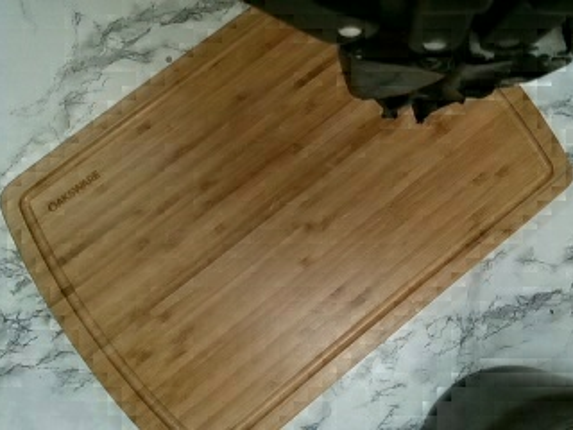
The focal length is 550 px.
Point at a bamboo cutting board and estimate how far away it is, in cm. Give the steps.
Position in the image: (280, 233)
Edges: (180, 58), (386, 338)
Apparent size = √((386 - 180)² + (338 - 58)²) = 348 px
True size ≈ 29.6 cm
Depth = focal length × true size / apparent size = 550 × 29.6 / 348 = 46.8 cm
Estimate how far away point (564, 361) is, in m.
0.45
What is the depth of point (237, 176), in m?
0.46
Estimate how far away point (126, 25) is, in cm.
50.8
